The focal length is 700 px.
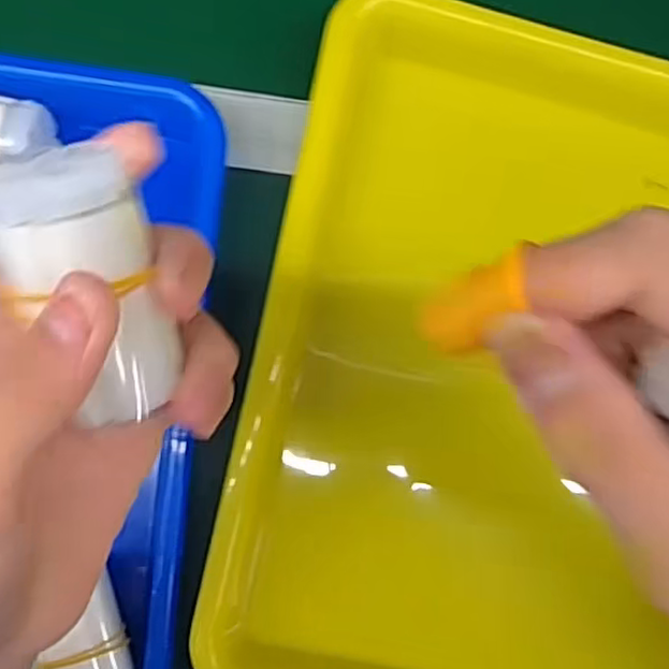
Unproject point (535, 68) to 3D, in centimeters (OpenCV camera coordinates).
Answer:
(10.4, -13.5, 36.7)

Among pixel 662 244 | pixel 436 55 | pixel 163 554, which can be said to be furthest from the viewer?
pixel 436 55

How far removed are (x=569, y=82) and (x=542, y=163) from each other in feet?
0.139

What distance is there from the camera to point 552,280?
0.132 meters

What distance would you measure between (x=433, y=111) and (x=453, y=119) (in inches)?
0.45

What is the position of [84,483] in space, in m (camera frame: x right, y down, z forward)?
(-0.074, 0.045, 0.212)

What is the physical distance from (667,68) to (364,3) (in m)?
0.163

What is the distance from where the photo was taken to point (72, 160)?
17.8 cm

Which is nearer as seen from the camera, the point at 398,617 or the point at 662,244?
the point at 662,244

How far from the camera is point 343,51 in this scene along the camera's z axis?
336 mm

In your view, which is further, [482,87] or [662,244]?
[482,87]

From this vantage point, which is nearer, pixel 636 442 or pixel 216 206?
pixel 636 442

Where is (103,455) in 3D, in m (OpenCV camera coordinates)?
(-0.070, 0.038, 0.217)

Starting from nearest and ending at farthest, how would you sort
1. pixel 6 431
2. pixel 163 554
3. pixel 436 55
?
pixel 6 431 < pixel 163 554 < pixel 436 55

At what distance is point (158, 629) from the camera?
0.318 m

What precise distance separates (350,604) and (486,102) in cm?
26.5

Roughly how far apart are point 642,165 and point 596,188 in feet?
0.083

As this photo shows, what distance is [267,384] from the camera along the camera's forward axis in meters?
0.317

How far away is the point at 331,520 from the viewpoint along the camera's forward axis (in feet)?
1.151

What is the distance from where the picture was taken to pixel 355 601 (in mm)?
343

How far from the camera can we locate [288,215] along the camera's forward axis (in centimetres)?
32.6

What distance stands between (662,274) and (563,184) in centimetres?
26.5

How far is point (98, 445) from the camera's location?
21.3 centimetres
